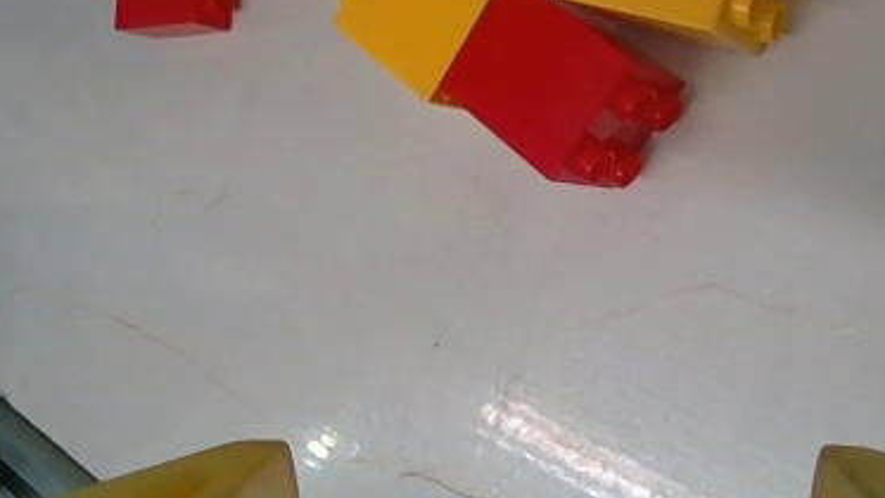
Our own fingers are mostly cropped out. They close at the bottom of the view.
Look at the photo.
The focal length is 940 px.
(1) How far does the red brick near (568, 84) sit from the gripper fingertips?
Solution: Approx. 11.8cm.
